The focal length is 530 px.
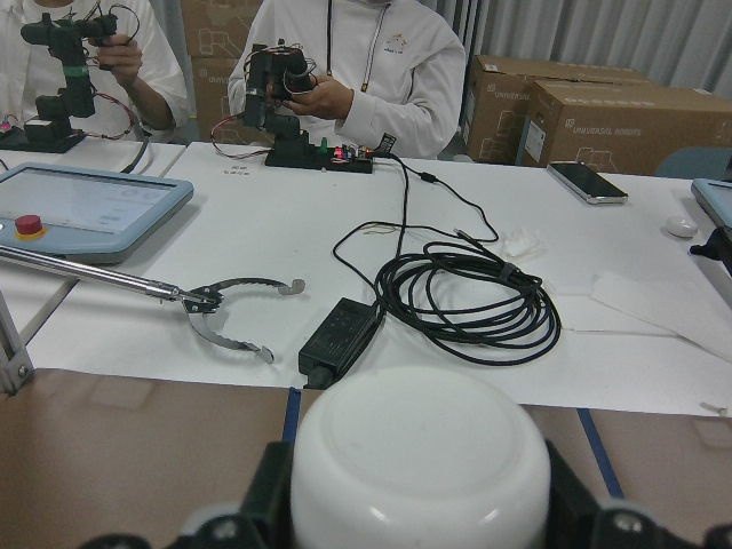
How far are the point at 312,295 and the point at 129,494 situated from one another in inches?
13.70

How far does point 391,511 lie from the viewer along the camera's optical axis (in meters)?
0.11

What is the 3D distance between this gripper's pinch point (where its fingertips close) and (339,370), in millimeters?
376

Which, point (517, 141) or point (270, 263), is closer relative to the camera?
point (270, 263)

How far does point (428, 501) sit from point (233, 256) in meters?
0.65

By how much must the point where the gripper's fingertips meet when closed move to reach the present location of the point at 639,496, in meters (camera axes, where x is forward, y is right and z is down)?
(0.217, 0.182, 0.101)

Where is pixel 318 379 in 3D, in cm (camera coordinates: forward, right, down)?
(52.3, -4.9, 10.3)

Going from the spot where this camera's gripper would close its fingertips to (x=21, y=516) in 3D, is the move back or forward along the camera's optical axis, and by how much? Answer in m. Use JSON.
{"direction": "forward", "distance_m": 0.175}

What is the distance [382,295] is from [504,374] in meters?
0.18

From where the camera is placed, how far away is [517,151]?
2.92m

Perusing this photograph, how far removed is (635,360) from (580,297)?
0.12m

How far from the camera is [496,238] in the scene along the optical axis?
813mm

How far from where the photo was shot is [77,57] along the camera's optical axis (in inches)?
36.26

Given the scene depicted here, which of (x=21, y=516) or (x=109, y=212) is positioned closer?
(x=21, y=516)

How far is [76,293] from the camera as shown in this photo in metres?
0.64

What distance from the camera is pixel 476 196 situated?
0.93 metres

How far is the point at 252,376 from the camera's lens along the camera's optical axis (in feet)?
1.79

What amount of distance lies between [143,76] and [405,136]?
0.67 metres

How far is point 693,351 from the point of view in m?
0.63

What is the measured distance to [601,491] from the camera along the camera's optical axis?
1.246 feet

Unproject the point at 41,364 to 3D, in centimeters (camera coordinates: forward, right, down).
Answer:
(54.1, -33.3, 9.2)

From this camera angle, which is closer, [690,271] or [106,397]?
[106,397]

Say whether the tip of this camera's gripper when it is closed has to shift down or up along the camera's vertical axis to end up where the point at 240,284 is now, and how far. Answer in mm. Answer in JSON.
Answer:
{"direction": "up", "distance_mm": 46}

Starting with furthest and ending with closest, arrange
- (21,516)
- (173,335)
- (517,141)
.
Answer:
(517,141) > (173,335) > (21,516)

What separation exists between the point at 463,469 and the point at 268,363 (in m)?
0.46

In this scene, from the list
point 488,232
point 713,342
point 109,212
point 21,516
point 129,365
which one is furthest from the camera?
point 488,232

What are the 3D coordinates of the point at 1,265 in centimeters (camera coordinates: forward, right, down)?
(67.0, -46.4, -1.1)
